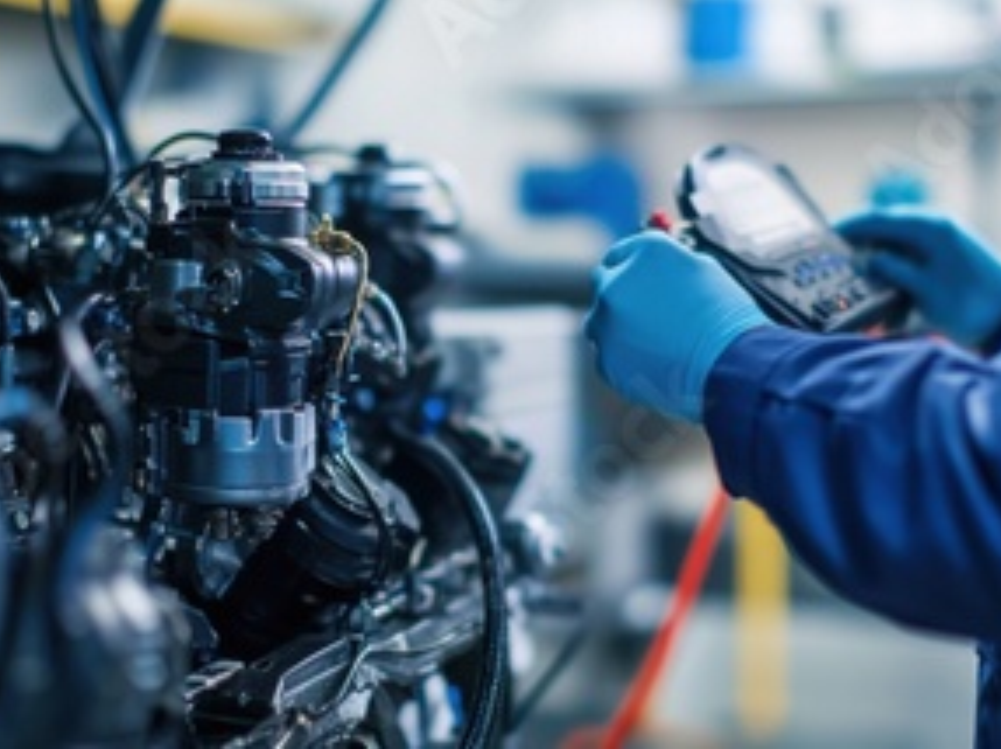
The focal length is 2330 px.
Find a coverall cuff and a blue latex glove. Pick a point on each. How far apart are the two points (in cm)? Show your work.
Coverall cuff: pixel (743, 400), depth ~ 127.5 cm
Blue latex glove: pixel (663, 320), depth ~ 138.8 cm
Difference in the image plane ~ 6.0 cm
Depth difference = 138.8 - 127.5 = 11.3 cm
Straight-line distance = sqrt(difference in the image plane**2 + depth difference**2) = sqrt(6.0**2 + 11.3**2) = 12.8 cm
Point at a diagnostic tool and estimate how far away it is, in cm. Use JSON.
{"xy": [782, 243], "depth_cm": 156.2}
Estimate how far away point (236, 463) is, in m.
1.30
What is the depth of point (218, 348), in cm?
130.3
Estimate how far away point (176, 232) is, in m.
1.32
